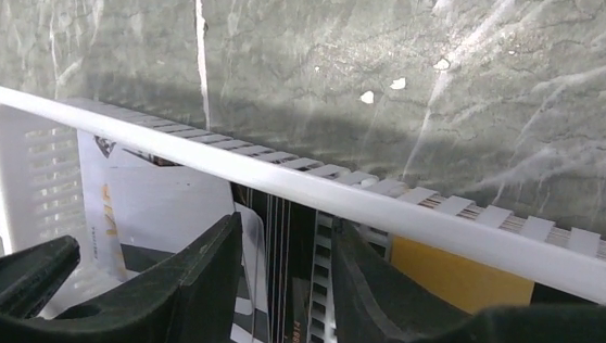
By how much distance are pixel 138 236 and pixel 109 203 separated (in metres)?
0.023

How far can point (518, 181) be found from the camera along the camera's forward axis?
0.120 m

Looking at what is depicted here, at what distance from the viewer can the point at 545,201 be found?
118 mm

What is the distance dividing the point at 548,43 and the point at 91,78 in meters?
0.195

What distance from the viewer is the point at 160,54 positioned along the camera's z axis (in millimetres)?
189

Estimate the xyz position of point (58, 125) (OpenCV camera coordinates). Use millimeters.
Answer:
(-116, -22, 223)

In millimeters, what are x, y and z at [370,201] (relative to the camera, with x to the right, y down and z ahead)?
(15, 7, 104)

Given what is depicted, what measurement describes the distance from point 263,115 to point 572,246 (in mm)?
105

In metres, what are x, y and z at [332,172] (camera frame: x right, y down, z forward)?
(0.009, 0.000, 0.145)

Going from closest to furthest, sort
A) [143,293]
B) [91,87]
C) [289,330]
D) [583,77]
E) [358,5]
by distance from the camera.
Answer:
[143,293] → [583,77] → [358,5] → [289,330] → [91,87]

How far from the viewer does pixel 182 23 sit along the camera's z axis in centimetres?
17.7

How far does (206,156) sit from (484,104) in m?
0.075

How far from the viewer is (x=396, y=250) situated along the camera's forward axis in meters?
0.127

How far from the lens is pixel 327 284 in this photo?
16.0 cm

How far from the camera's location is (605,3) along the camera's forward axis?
10.0 centimetres

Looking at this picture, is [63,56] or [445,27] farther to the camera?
[63,56]

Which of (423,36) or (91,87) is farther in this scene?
(91,87)

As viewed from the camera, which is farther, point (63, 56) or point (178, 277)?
point (63, 56)

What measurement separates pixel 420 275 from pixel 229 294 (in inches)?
1.98

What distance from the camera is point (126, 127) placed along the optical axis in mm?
150

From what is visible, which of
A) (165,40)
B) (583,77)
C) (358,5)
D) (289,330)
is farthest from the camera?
(165,40)

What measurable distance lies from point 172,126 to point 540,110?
0.130 meters

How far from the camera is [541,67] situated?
11.1 centimetres
